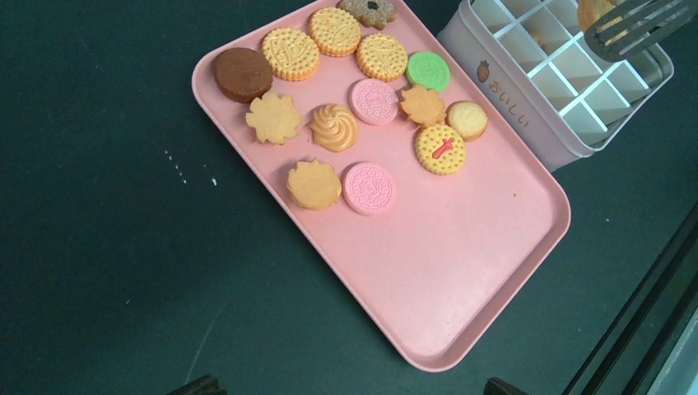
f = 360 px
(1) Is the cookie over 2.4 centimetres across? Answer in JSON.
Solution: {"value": true}
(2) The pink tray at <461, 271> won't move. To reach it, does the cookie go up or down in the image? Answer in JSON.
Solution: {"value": "down"}
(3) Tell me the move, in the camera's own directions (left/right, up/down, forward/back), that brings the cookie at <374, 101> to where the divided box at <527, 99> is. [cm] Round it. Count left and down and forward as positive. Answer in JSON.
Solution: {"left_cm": -14, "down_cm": 0, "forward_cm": 1}
